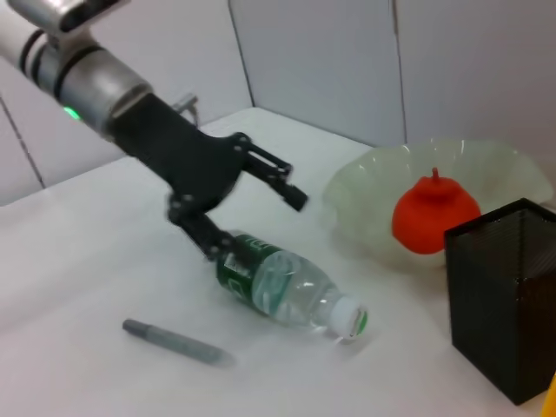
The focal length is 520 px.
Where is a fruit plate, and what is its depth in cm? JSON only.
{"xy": [499, 175], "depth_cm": 55.5}
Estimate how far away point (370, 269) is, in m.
0.52
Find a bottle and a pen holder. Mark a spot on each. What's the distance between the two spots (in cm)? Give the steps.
Bottle: pixel (284, 286), depth ≈ 44.4 cm
Pen holder: pixel (500, 254), depth ≈ 36.0 cm
Difference across the image ≈ 15.1 cm
Depth difference = 44.4 - 36.0 = 8.4 cm
Distance = √(difference across the image² + depth difference²) = √(15.1² + 8.4²) = 17.3 cm
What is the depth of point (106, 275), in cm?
60.0
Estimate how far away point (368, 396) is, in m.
0.39
